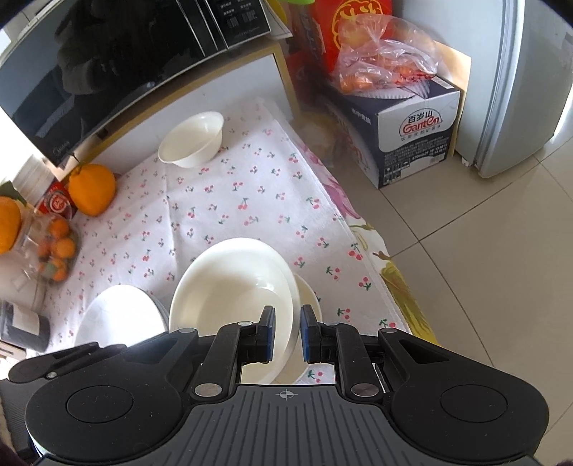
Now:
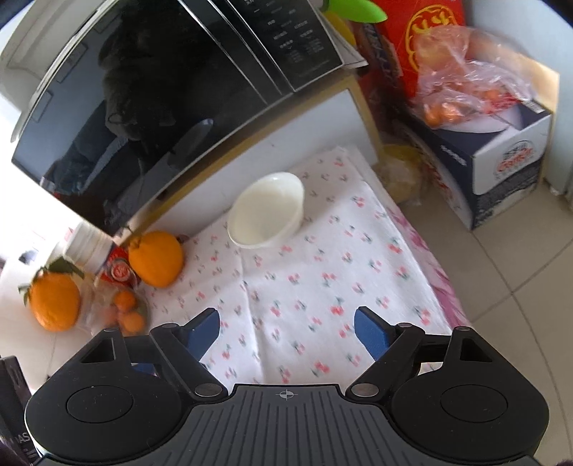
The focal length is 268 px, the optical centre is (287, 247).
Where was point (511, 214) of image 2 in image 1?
[420, 178]
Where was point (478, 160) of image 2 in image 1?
[381, 118]
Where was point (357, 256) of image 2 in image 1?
[262, 167]
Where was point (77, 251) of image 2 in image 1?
[22, 180]
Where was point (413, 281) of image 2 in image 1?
[307, 179]
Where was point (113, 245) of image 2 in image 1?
[54, 179]
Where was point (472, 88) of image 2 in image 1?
[385, 63]
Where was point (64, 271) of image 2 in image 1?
[10, 197]
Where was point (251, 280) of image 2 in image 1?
[173, 194]
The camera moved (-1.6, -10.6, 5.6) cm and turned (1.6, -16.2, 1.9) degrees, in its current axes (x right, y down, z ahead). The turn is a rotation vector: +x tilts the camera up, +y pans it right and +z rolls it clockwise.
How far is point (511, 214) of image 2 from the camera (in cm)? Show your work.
Match in image 1: (420, 178)
Lens distortion: too large to triangulate
Estimated depth ≈ 46.4 cm
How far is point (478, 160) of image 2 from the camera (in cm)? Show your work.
Match in image 1: (381, 118)
Lens distortion: too large to triangulate
Estimated depth ≈ 34.3 cm
